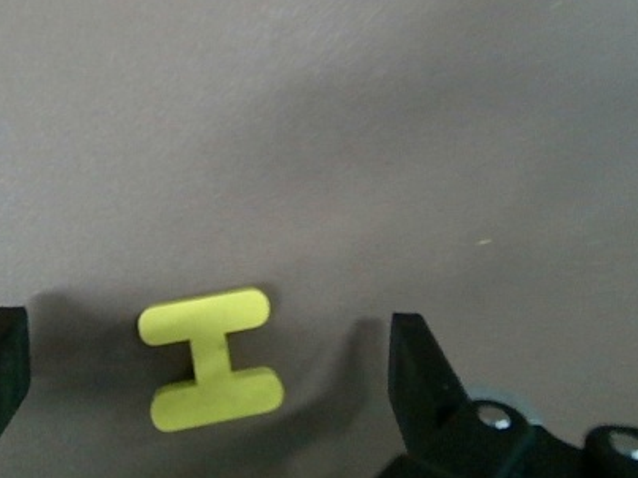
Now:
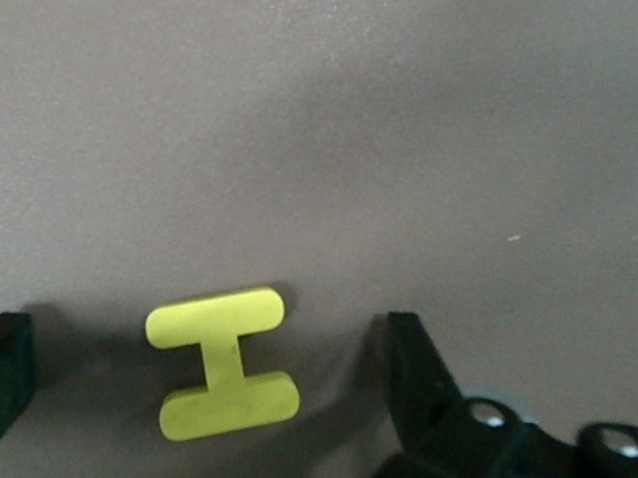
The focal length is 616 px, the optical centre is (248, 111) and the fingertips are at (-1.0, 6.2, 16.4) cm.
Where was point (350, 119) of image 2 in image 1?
[333, 130]
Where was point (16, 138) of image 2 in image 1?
[15, 145]
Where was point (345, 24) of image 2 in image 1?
[329, 40]
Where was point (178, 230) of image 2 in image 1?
[169, 233]
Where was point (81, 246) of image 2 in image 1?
[77, 248]
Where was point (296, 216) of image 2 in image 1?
[281, 220]
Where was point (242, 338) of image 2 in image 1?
[229, 335]
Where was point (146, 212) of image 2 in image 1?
[139, 217]
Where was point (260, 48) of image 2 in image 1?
[248, 61]
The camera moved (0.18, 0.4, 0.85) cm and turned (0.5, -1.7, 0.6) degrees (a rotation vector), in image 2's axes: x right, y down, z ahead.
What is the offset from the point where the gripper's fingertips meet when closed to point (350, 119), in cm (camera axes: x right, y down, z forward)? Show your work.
Same point in image 1: (333, 130)
Lens distortion: small
Without the rotation = (333, 130) rotated by (-0.5, 1.7, -0.6) degrees = (352, 134)
Parallax in y = 134 - 119 = 15 px
Pixels from centre = 134 - 111 = 23 px
Depth = (focal length * move down - pixels from centre * move ahead) / parallax = (616 * 0.4 - 23 * 0.85) / 15 = (246.4 - 19.55) / 15 = 226.85 / 15 = 15.1 cm
Right of the camera = (x - centre x) * depth / focal length = (350 - 248) * 15.1 / 616 = 2.5 cm
Down from the camera = (y - centre y) * depth / focal length = (119 - 111) * 15.1 / 616 = 0.2 cm
Offset = (right, down, depth) - fingertips = (2.5, 0.2, 15.1) - (-1.0, 6.2, 16.4) = (3.5, -6.0, -1.3) cm
Would closing now pinch that exact spot? no
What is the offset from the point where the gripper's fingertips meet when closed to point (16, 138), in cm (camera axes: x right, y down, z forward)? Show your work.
Same point in image 1: (15, 145)
Lens distortion: small
Without the rotation = (15, 145) rotated by (-0.5, 1.7, -0.6) degrees = (36, 152)
Parallax in x = 36 - 16 = 20 px
Pixels from centre = 36 - 248 = -212 px
Depth = (focal length * move right - pixels from centre * move ahead) / parallax = (616 * 0.18 - (-212) * 0.85) / 20 = (110.88 - (-180.2)) / 20 = 291.08 / 20 = 14.6 cm
Right of the camera = (x - centre x) * depth / focal length = (16 - 248) * 14.6 / 616 = -5.5 cm
Down from the camera = (y - centre y) * depth / focal length = (138 - 111) * 14.6 / 616 = 0.6 cm
Offset = (right, down, depth) - fingertips = (-5.5, 0.6, 14.6) - (-1.0, 6.2, 16.4) = (-4.5, -5.6, -1.8) cm
Would closing now pinch that exact spot? no
